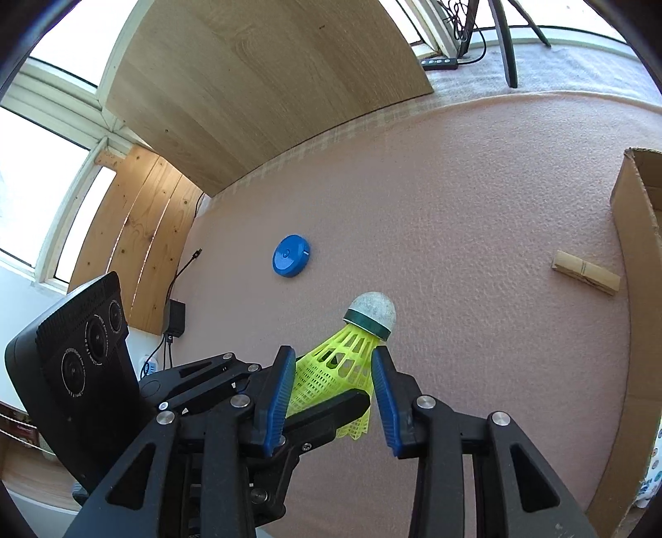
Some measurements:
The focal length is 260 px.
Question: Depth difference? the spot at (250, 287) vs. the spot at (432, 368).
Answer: The spot at (250, 287) is farther by 16.5 cm.

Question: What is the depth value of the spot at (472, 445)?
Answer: Approximately 6.1 cm.

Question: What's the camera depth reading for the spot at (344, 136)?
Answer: It's about 32.3 cm away.

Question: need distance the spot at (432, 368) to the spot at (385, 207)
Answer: My estimate is 15.5 cm.

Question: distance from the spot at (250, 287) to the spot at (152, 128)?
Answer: 44.1 cm

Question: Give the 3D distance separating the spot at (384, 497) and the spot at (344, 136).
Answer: ~42.2 cm

